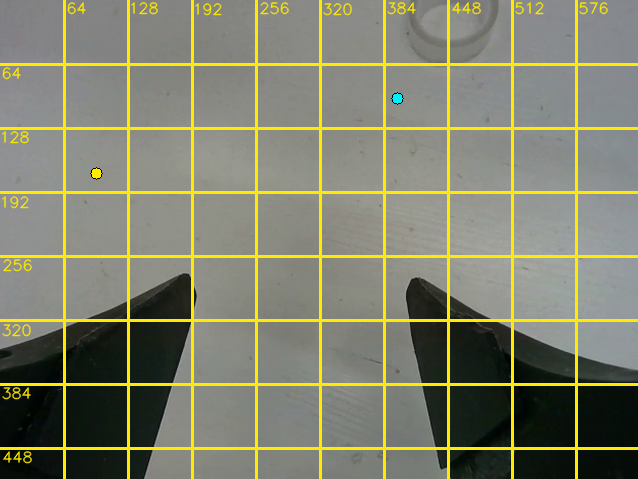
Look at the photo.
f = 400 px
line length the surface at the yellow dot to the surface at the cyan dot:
22.2 cm
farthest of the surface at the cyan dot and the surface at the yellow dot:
the surface at the yellow dot
